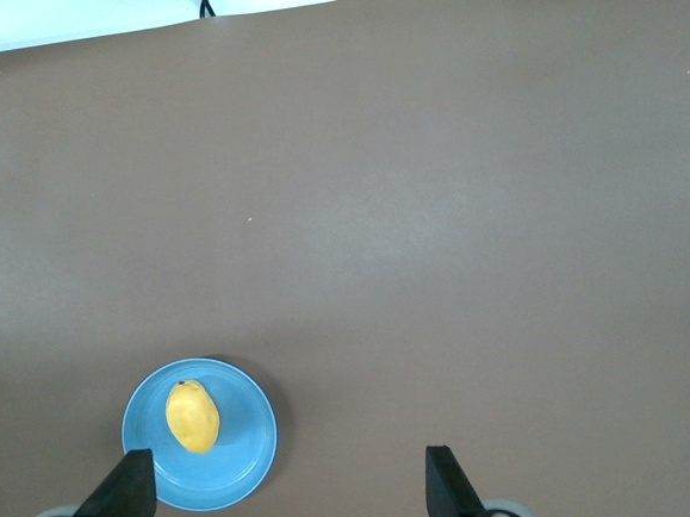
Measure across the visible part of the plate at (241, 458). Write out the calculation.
Actual size ≈ 19.9 cm
Edges: (157, 371), (247, 495)
Apparent size = √((247 - 157)² + (495 - 371)²) = 153 px
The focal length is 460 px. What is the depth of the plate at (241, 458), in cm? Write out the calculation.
Depth = focal length × actual size / apparent size = 460 × 19.9 / 153 = 59.8 cm
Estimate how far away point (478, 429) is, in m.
0.607
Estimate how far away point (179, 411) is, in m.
0.562
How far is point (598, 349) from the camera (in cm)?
60.2
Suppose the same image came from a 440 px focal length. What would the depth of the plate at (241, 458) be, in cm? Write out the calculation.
Depth = focal length × actual size / apparent size = 440 × 19.9 / 153 = 57.2 cm
